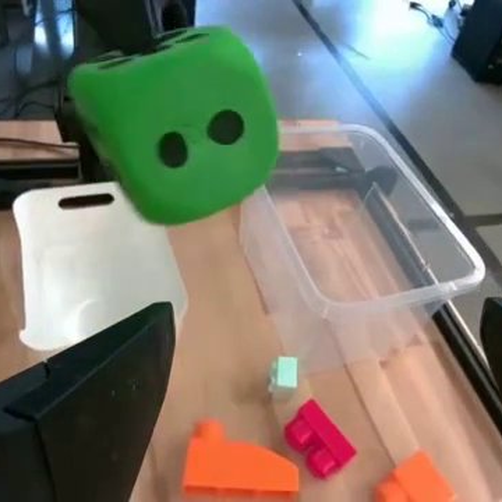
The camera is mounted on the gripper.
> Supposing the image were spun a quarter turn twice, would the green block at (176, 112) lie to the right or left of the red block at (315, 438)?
right
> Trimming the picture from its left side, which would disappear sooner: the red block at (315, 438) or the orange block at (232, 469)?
the orange block
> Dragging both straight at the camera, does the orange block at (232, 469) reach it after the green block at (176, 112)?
yes
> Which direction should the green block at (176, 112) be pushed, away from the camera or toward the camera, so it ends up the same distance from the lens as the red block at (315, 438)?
away from the camera
